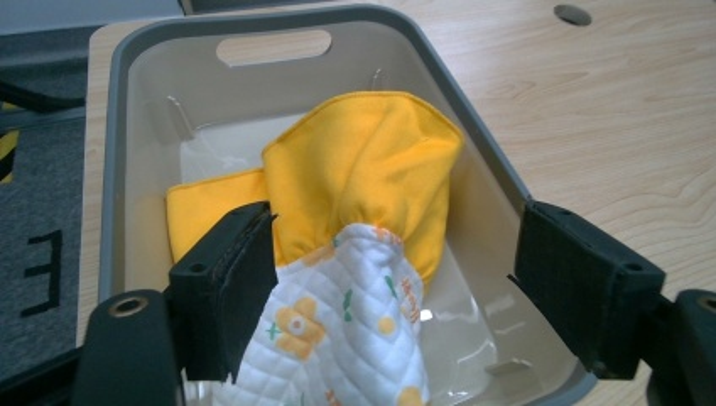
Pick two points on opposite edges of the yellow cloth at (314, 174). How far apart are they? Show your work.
True span ≈ 8.1 cm
Opposite edges: (305, 254), (322, 104)
Apparent span = √((322 - 305)² + (254 - 104)²) = 151 px
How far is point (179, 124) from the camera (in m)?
0.275
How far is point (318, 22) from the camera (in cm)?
26.0
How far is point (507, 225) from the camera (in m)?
0.195
